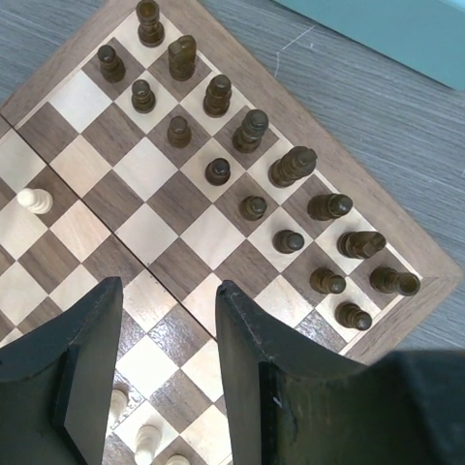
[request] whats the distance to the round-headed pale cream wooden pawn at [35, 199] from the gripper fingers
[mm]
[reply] Roughly 132 mm.
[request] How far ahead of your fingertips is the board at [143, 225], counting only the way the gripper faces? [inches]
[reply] Roughly 3.8 in.
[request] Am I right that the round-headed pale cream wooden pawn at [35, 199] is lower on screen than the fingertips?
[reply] No.
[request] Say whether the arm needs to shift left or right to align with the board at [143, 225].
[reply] Left.
